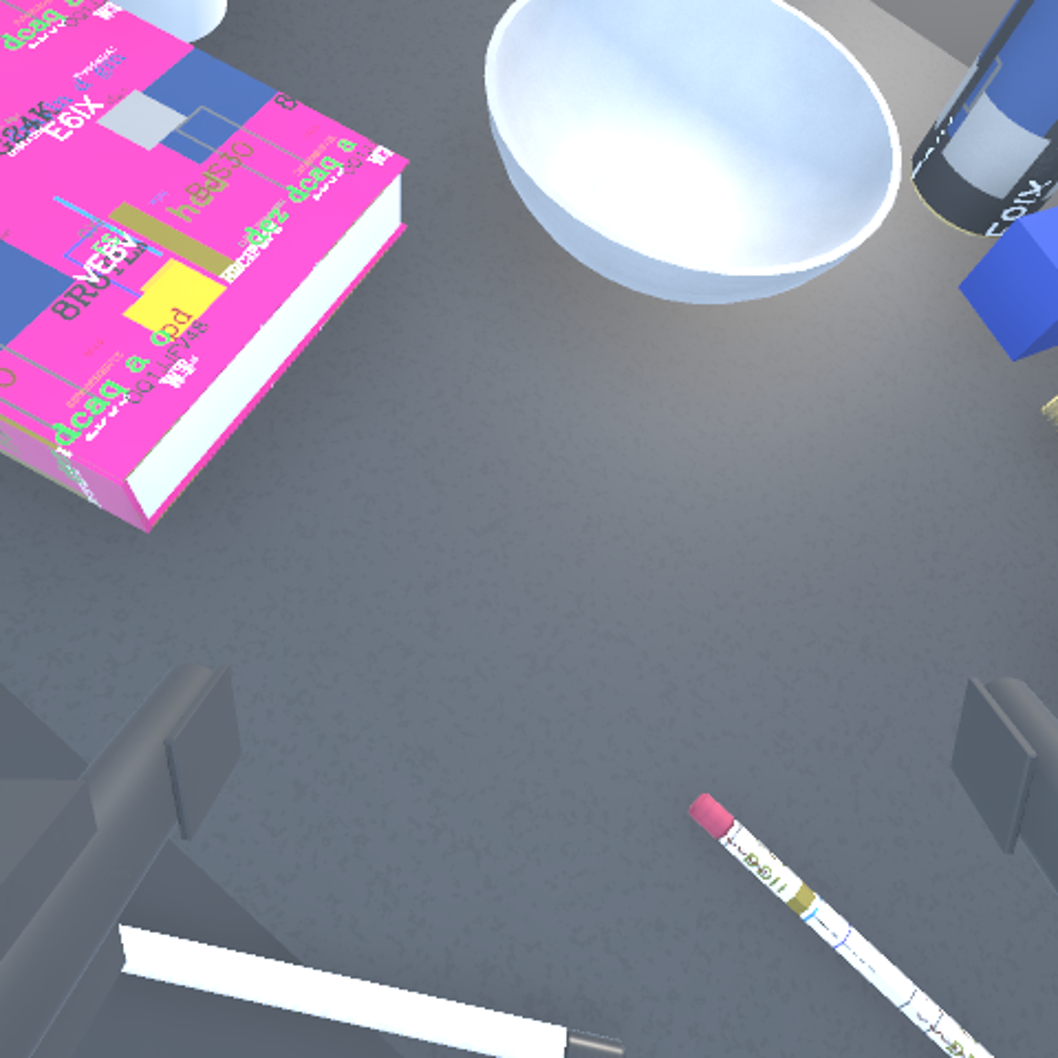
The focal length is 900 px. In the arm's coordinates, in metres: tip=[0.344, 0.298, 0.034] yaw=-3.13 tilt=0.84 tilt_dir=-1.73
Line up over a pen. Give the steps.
Pen: pixel (355, 1001)
Where the gripper would land if lowered straight down: (504, 818)
Gap right in the image ≈ -0.031 m
Gap up in the image ≈ -0.041 m
Image right, in the arm's axes = (cos(yaw), sin(yaw)) = (cos(-3.13), sin(-3.13)) = (-1.000, -0.012)
Image up, in the arm's axes = (-sin(yaw), cos(yaw)) = (0.012, -1.000)
Move = gap right × image right + gap up × image up = -0.031 × (-1.000, -0.012) + (-0.041) × (0.012, -1.000) = (0.031, 0.041) m
New position = tip + move = (0.344, 0.298) + (0.031, 0.041) = (0.375, 0.339) m
Distance to move = √(0.031² + 0.041²) = 0.051 m
Lined up before moving (within 0.02 m)? 0.051 ≥ 0.02, so no
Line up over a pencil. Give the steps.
Pencil: pixel (836, 931)
Where the gripper would land if lowered straight down: (504, 818)
Gap right in the image ≈ 0.085 m
Gap up in the image ≈ -0.025 m
Image right, in the arm's axes = (cos(yaw), sin(yaw)) = (cos(-3.13), sin(-3.13)) = (-1.000, -0.012)
Image up, in the arm's axes = (-sin(yaw), cos(yaw)) = (0.012, -1.000)
Move = gap right × image right + gap up × image up = 0.085 × (-1.000, -0.012) + (-0.025) × (0.012, -1.000) = (-0.085, 0.024) m
New position = tip + move = (0.344, 0.298) + (-0.085, 0.024) = (0.259, 0.322) m
Distance to move = √((-0.085)² + 0.024²) = 0.088 m
Lined up before moving (within 0.02 m)? 0.088 ≥ 0.02, so no
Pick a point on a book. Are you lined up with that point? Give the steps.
Book: pixel (102, 236)
Where the gripper would land if lowered straight down: (504, 818)
Gap right in the image ≈ -0.119 m
Gap up in the image ≈ 0.143 m
Image right, in the arm's axes = (cos(yaw), sin(yaw)) = (cos(-3.13), sin(-3.13)) = (-1.000, -0.012)
Image up, in the arm's axes = (-sin(yaw), cos(yaw)) = (0.012, -1.000)
Move = gap right × image right + gap up × image up = -0.119 × (-1.000, -0.012) + 0.143 × (0.012, -1.000) = (0.121, -0.142) m
New position = tip + move = (0.344, 0.298) + (0.121, -0.142) = (0.465, 0.156) m
Distance to move = √(0.121² + (-0.142)²) = 0.187 m
Lined up (within 0.02 m)? 0.187 ≥ 0.02, so no
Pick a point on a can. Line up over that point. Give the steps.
Can: pixel (1043, 104)
Where the gripper would land if lowered straight down: (504, 818)
Gap right in the image ≈ 0.163 m
Gap up in the image ≈ 0.227 m
Image right, in the arm's axes = (cos(yaw), sin(yaw)) = (cos(-3.13), sin(-3.13)) = (-1.000, -0.012)
Image up, in the arm's axes = (-sin(yaw), cos(yaw)) = (0.012, -1.000)
Move = gap right × image right + gap up × image up = 0.163 × (-1.000, -0.012) + 0.227 × (0.012, -1.000) = (-0.160, -0.229) m
New position = tip + move = (0.344, 0.298) + (-0.160, -0.229) = (0.184, 0.069) m
Distance to move = √((-0.160)² + (-0.229)²) = 0.279 m
Lined up before moving (within 0.02 m)? 0.279 ≥ 0.02, so no
